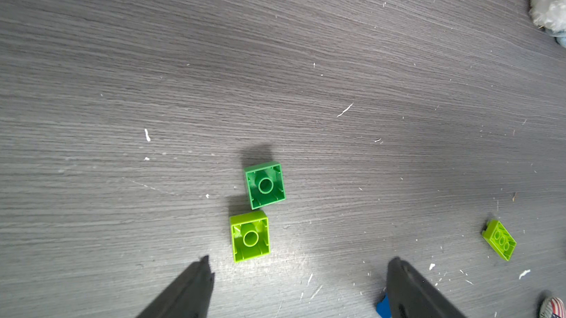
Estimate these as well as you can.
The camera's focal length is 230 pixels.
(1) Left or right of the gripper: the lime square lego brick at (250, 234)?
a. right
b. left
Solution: b. left
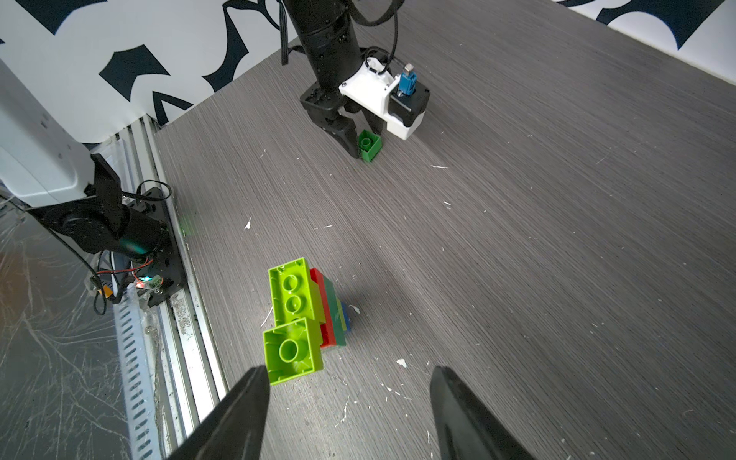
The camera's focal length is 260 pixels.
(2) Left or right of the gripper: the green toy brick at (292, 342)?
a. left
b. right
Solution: a. left
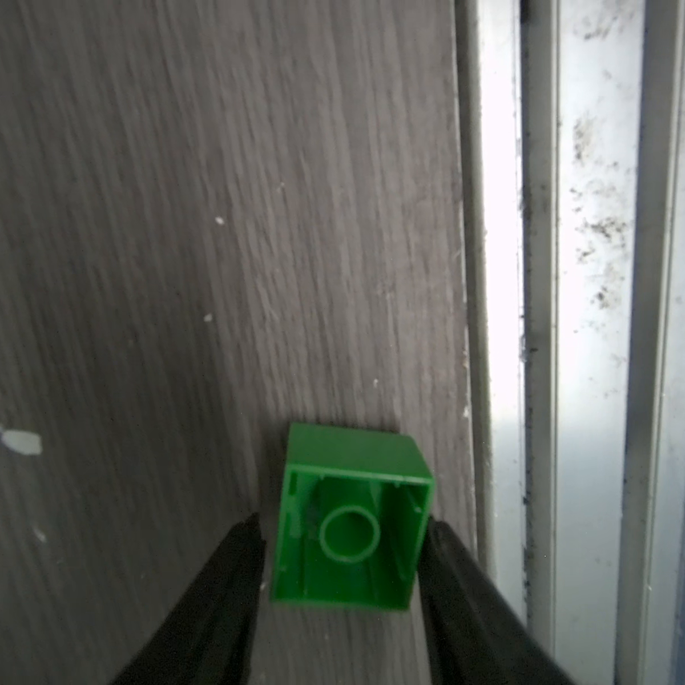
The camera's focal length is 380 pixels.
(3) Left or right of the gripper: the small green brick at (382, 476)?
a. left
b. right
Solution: b. right
